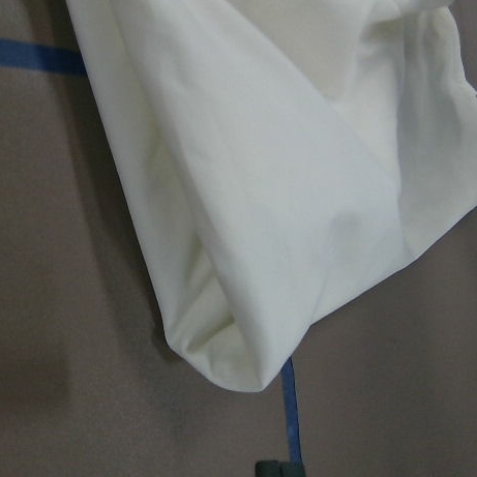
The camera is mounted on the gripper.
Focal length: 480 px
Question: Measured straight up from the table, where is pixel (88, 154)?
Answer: around 0.0cm

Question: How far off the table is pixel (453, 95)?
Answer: around 1.9cm

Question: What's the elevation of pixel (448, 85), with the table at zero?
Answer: around 1.9cm

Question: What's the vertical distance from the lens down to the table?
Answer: around 18.2cm

